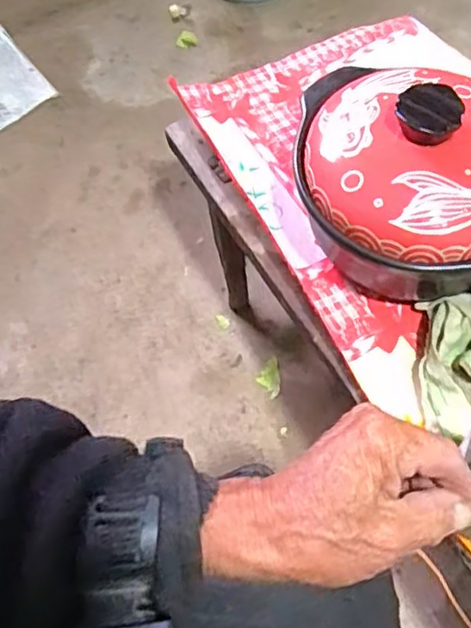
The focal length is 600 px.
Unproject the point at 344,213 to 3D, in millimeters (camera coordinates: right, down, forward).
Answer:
(96, -89, 521)

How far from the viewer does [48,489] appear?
1.085ft

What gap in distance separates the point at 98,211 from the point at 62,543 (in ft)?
2.704

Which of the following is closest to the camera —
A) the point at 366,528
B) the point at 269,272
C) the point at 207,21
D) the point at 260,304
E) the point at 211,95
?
the point at 366,528

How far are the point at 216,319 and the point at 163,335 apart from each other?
0.082 meters

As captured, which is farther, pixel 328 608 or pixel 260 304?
pixel 260 304

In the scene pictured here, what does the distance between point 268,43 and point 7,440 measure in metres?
1.086

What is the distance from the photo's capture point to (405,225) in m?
0.496

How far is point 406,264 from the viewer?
1.683 ft

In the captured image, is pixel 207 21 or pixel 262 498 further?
pixel 207 21

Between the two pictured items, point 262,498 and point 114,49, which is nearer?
point 262,498

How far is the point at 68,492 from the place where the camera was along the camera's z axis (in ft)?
1.092

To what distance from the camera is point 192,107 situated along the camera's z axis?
71.7 cm

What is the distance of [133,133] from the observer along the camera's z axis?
1137 millimetres

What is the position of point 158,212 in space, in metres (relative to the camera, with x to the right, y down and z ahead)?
(-0.133, -0.183, 1.075)

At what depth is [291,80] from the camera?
0.753 meters

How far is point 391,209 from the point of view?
0.500m

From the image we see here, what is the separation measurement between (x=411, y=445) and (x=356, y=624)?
0.126 m

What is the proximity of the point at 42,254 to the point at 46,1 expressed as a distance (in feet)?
2.049

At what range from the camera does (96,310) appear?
991 millimetres

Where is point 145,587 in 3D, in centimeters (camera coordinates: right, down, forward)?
(-3.9, 12.2, 33.3)

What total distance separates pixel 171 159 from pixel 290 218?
20.51 inches

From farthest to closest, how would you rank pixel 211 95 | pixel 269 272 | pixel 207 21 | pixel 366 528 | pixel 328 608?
pixel 207 21 > pixel 211 95 > pixel 269 272 > pixel 328 608 > pixel 366 528
